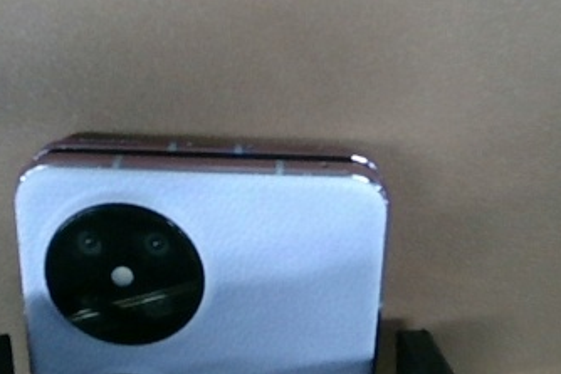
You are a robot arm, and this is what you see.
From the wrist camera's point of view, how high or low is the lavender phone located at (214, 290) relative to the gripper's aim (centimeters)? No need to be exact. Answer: up 3
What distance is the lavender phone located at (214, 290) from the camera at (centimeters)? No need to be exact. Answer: 13
